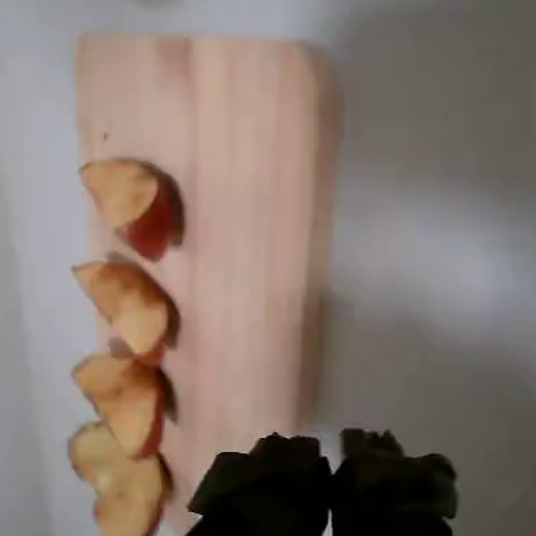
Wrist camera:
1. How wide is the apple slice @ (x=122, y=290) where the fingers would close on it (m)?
0.019 m.
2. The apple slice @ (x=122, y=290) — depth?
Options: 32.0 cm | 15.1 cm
15.1 cm
